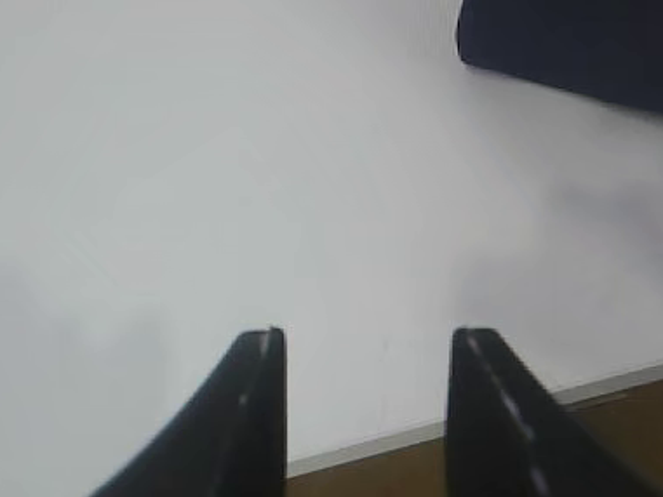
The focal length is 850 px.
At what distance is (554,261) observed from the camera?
0.373m

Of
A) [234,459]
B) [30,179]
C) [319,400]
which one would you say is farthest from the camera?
[30,179]

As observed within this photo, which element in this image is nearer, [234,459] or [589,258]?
[234,459]

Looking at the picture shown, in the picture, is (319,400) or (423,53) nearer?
(319,400)

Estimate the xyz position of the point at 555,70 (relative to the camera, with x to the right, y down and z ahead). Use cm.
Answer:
(10.6, -8.4, 39.8)

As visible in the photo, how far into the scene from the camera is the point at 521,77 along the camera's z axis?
41.9 centimetres

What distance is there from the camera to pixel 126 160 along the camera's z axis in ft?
1.410

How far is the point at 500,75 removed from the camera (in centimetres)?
42.9

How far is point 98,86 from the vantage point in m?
0.459

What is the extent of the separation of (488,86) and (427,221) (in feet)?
0.283

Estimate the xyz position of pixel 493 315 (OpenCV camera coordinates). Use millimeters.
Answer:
(68, 28, 364)

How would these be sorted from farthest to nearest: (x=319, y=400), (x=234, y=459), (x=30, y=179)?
(x=30, y=179) → (x=319, y=400) → (x=234, y=459)

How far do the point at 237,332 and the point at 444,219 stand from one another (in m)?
0.105

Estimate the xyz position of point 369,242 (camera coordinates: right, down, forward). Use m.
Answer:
(0.017, -0.003, 0.389)

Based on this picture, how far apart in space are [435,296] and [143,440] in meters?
0.133

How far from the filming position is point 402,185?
1.321 ft

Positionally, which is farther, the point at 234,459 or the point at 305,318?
the point at 305,318

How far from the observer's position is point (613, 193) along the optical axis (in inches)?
15.18

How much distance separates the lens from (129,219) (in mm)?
410

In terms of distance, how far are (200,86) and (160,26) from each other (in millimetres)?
55

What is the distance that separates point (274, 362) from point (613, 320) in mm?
278

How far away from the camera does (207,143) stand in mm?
430

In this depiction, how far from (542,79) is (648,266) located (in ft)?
0.348
